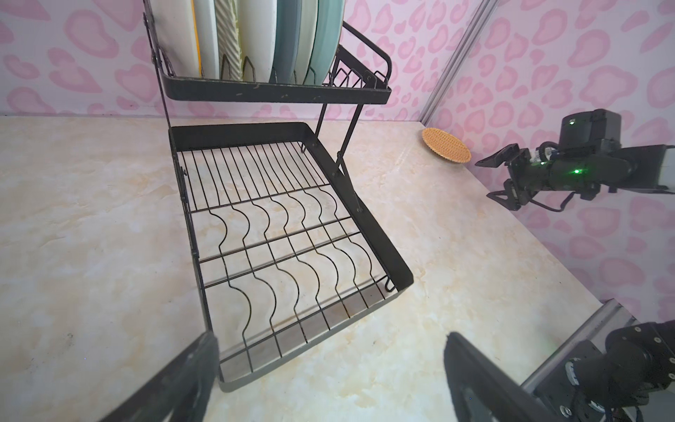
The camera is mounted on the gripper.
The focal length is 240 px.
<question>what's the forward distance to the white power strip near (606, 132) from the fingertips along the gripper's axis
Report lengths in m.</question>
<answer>not in this picture</answer>
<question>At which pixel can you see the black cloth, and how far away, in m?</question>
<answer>black cloth not visible</answer>
